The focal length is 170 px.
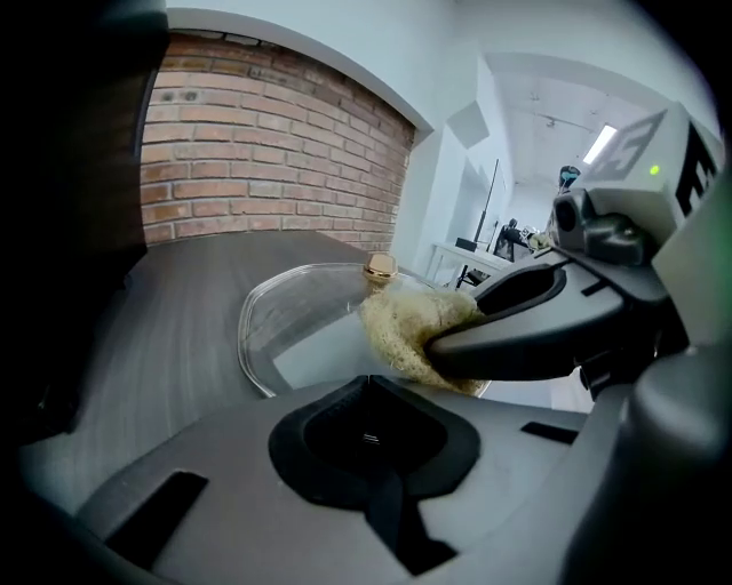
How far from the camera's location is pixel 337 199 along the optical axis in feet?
2.35

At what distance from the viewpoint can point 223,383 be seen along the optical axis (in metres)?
0.10

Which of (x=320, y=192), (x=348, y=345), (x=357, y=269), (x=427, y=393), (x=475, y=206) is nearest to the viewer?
(x=427, y=393)

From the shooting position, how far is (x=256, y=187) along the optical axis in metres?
0.47

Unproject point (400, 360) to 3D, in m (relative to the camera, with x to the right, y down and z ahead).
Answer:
(0.018, 0.037, 0.086)

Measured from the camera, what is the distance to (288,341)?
155 mm

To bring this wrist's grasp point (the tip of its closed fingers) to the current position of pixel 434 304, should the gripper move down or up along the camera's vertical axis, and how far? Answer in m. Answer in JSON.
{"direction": "up", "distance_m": 0.045}

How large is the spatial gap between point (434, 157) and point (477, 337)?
1.11 metres

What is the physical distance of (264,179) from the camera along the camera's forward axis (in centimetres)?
47.7

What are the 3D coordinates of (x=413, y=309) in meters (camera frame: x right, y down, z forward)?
(0.028, 0.011, 0.101)

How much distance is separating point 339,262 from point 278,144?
1.649ft

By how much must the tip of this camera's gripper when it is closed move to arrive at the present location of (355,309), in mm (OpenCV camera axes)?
(-24, -30, 115)

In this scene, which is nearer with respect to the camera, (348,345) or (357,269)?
(348,345)

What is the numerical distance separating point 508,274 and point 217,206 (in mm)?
696

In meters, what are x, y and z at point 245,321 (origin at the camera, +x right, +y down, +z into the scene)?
(-0.132, 0.033, 0.163)

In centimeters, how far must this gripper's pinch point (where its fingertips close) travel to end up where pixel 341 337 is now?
7.2

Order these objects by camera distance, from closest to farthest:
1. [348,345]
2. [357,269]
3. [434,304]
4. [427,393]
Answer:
[427,393] → [434,304] → [348,345] → [357,269]

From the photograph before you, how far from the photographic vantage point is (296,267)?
0.31 metres

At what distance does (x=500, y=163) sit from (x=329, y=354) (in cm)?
241.4

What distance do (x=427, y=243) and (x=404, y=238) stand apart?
0.16m

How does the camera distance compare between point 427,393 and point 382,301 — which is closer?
point 427,393

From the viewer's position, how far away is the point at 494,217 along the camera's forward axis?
1992 mm

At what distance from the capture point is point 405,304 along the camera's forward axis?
104 millimetres

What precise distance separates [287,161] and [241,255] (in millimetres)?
421

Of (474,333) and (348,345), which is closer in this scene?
(474,333)

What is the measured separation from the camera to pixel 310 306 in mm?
212

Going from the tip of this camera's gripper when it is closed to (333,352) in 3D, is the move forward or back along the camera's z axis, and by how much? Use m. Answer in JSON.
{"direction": "forward", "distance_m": 0.044}
